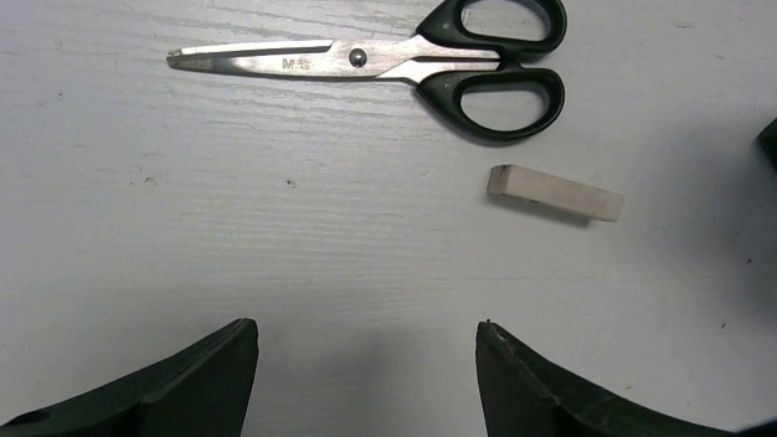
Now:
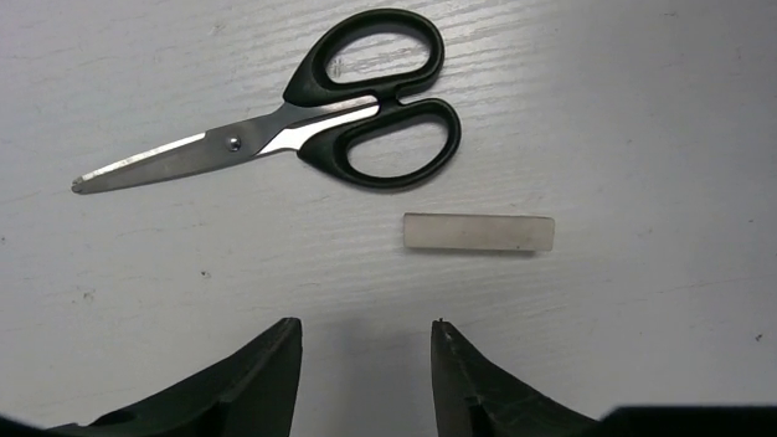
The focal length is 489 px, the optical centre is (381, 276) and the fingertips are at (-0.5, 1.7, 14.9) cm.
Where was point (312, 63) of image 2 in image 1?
[454, 6]
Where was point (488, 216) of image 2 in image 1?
[574, 182]
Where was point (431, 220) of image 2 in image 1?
[531, 174]
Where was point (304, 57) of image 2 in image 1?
out of view
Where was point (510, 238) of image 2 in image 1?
[590, 204]
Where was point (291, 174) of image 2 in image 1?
[401, 105]
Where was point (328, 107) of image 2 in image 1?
[456, 51]
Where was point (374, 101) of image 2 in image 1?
[497, 57]
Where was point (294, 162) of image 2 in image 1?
[408, 94]
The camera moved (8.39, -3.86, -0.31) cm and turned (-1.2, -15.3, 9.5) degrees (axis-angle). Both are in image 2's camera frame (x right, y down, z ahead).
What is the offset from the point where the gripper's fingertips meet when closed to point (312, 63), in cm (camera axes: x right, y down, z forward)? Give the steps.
Same point in image 1: (454, 6)
Lens distortion: small
Without the rotation = (454, 6) rotated by (1.2, 15.3, -9.5) degrees = (545, -47)
Parallax in x = 545 - 312 = 233 px
Pixels from centre = 545 - 381 = 164 px
Depth = (focal length * move right - pixels from centre * move ahead) / parallax = (489 * 8.39 - 164 * (-0.31)) / 233 = (4102.71 - (-50.84)) / 233 = 4153.55 / 233 = 17.8 cm
Right of the camera = (x - centre x) * depth / focal length = (312 - 381) * 17.8 / 489 = -2.5 cm
Down from the camera = (y - centre y) * depth / focal length = (63 - 276) * 17.8 / 489 = -7.8 cm
From the fingertips = (right, down, depth) - fingertips = (-2.5, -7.8, 17.8) - (-0.5, 1.7, 14.9) = (-2.0, -9.5, 2.9) cm
Between the fingers? no
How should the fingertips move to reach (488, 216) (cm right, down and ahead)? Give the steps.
Same point in image 1: (574, 182)
Lens distortion: small
Without the rotation = (574, 182) rotated by (1.2, 15.3, -9.5) degrees = (725, 108)
Parallax in x = 725 - 488 = 237 px
Pixels from centre = 725 - 381 = 344 px
Depth = (focal length * move right - pixels from centre * move ahead) / parallax = (489 * 8.39 - 344 * (-0.31)) / 237 = (4102.71 - (-106.64)) / 237 = 4209.35 / 237 = 17.8 cm
Right of the camera = (x - centre x) * depth / focal length = (488 - 381) * 17.8 / 489 = 3.9 cm
Down from the camera = (y - centre y) * depth / focal length = (216 - 276) * 17.8 / 489 = -2.2 cm
From the fingertips = (right, down, depth) - fingertips = (3.9, -2.2, 17.8) - (-0.5, 1.7, 14.9) = (4.4, -3.9, 2.9) cm
Between the fingers? no
